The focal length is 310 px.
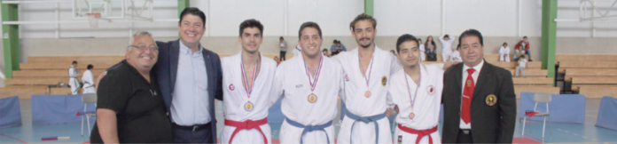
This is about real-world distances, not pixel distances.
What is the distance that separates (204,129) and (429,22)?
1521cm

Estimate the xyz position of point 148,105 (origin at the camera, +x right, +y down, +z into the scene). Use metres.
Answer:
(-1.24, 0.26, 2.38)

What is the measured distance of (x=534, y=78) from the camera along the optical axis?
47.9 feet

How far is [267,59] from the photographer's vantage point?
3184 mm

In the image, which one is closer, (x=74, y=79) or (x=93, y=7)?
(x=74, y=79)

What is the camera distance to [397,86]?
3.15 meters

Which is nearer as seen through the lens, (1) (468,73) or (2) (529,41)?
(1) (468,73)

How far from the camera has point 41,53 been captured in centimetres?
1636

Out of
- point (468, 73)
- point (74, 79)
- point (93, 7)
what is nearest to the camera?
point (468, 73)

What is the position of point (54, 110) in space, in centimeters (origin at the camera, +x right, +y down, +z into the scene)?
(-659, 100, 798)

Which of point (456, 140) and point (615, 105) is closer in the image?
point (456, 140)

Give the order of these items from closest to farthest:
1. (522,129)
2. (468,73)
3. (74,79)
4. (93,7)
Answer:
(468,73)
(522,129)
(74,79)
(93,7)

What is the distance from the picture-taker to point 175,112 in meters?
2.89

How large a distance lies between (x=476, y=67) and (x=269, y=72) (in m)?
2.01

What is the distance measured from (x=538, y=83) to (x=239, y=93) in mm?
16361

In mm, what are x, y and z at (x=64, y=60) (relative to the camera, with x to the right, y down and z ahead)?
(-12773, -626, 16094)

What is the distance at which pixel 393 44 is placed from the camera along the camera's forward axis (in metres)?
16.1

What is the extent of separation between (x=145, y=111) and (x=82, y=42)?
1769 centimetres

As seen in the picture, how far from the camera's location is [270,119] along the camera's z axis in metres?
7.73

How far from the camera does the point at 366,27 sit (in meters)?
3.14

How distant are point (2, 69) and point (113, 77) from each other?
20.0 meters

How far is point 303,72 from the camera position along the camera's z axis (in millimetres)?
3074

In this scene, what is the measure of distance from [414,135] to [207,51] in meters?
2.22
